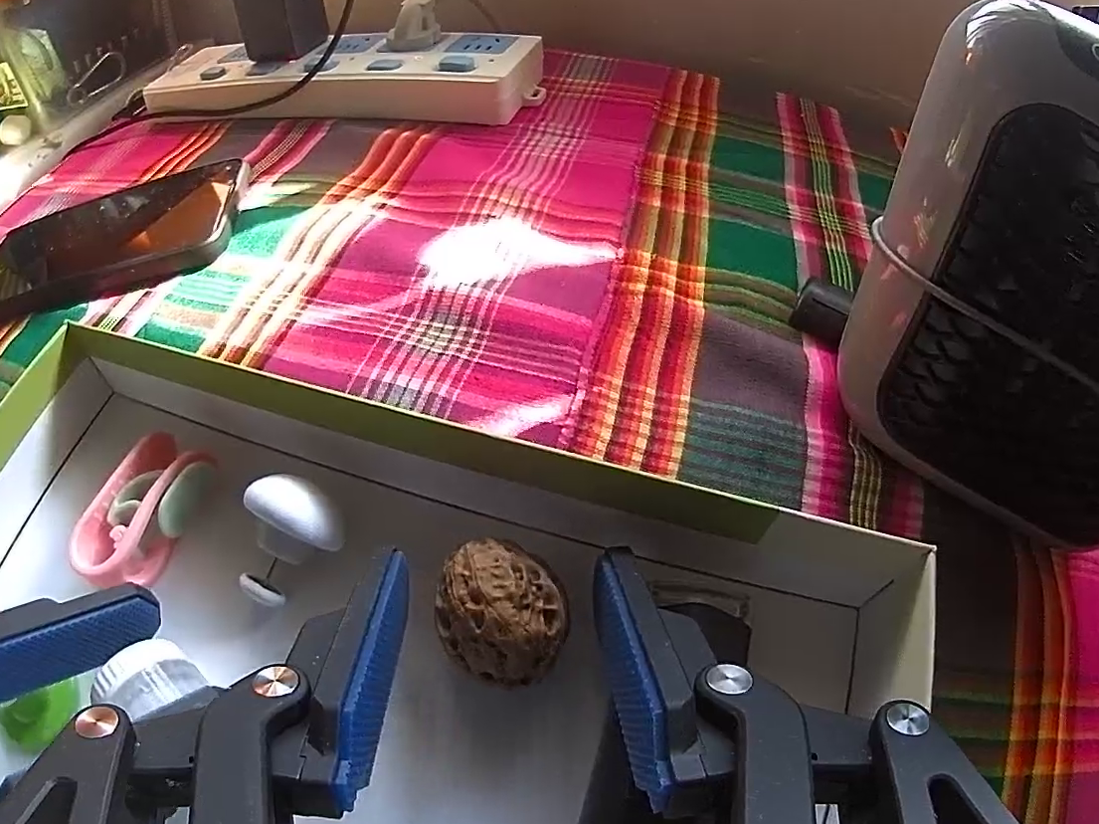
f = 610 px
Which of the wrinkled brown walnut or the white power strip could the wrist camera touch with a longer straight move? the white power strip
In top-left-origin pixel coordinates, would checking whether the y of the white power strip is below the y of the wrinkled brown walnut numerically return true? yes
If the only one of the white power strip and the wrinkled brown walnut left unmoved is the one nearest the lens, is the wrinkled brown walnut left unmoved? yes
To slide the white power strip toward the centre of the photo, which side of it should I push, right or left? left
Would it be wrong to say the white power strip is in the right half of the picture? yes
